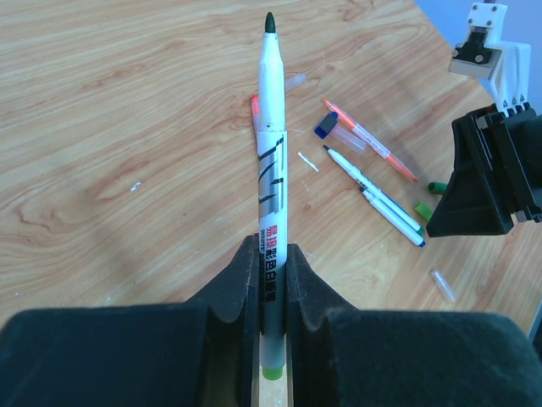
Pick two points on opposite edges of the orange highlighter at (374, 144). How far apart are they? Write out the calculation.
True size ≈ 13.7 cm
Endpoints: (323, 99), (417, 181)
Size in the image = √((417 - 323)² + (181 - 99)²) = 125 px
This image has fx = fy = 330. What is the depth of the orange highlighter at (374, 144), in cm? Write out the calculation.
Depth = focal length × true size / size in the image = 330 × 13.7 / 125 = 36.2 cm
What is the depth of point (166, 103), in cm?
27.7
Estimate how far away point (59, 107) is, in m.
0.240
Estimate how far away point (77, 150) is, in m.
0.235
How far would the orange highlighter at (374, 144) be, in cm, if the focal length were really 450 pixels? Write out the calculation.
Depth = focal length × true size / size in the image = 450 × 13.7 / 125 = 49.3 cm
